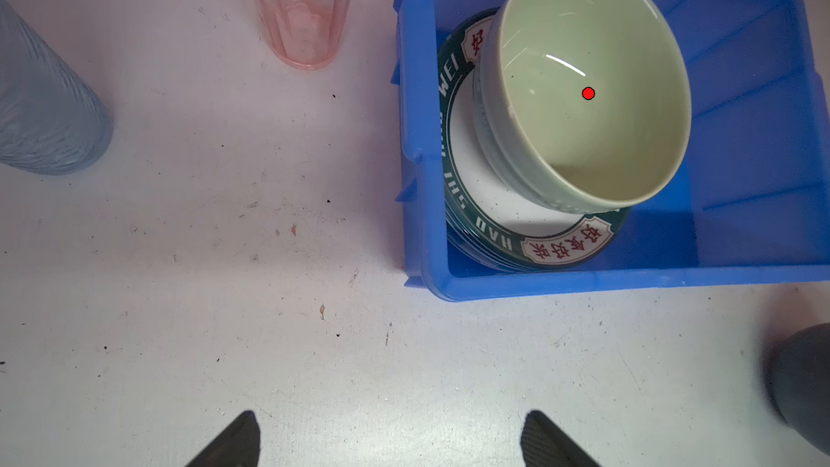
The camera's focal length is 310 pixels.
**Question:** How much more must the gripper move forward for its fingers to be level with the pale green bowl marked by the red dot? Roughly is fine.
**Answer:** Estimated 22 cm.

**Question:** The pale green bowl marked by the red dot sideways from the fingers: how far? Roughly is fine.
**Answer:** It comes to 16 cm to the right.

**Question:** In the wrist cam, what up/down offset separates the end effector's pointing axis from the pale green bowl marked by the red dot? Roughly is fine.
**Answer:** Should be 8 cm up.

